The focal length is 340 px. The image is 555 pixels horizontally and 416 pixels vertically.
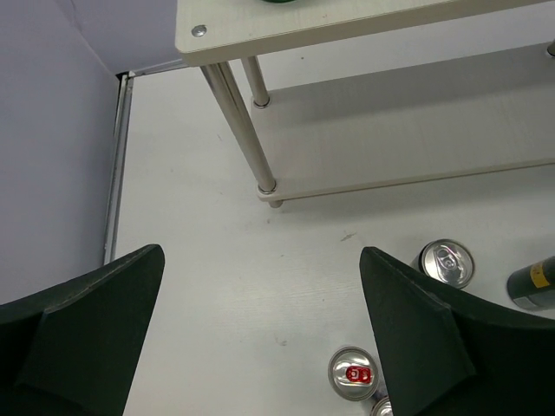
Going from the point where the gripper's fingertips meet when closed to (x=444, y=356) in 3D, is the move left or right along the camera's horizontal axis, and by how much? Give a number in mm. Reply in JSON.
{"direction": "right", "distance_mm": 44}

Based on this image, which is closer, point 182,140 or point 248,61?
point 248,61

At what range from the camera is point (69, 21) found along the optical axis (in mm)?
634

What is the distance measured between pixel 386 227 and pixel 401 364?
1.469 feet

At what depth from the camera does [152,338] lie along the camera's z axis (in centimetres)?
52.8

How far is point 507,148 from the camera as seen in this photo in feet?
1.551

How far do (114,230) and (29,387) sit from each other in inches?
23.85

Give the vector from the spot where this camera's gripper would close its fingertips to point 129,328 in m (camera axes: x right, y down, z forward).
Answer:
(-0.045, 0.023, -0.033)

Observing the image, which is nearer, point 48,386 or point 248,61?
point 48,386

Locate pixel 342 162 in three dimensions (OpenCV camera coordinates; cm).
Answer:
(10.2, -7.6, 50.9)

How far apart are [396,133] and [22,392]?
525 mm

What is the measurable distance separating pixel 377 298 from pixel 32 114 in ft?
1.969

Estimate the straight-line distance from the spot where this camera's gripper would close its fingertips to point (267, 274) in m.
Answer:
0.392

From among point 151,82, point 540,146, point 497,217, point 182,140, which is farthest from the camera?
point 151,82

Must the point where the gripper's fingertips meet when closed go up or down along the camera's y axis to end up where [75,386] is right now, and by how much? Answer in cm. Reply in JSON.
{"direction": "down", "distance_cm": 2.8}

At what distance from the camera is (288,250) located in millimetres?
542

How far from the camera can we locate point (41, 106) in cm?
53.8

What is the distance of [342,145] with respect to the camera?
1.703ft

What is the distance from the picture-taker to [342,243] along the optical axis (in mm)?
531

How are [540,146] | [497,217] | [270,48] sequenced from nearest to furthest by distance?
1. [270,48]
2. [540,146]
3. [497,217]

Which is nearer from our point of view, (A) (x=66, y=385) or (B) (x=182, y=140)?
(A) (x=66, y=385)

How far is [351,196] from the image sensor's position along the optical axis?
55.6 cm

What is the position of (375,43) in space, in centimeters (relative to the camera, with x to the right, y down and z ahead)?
(20.0, -33.3, 66.2)

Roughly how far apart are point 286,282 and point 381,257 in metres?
0.411

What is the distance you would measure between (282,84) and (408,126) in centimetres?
27.0

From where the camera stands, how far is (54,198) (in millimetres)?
542

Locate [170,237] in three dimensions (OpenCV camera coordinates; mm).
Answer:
(-179, 41, 586)
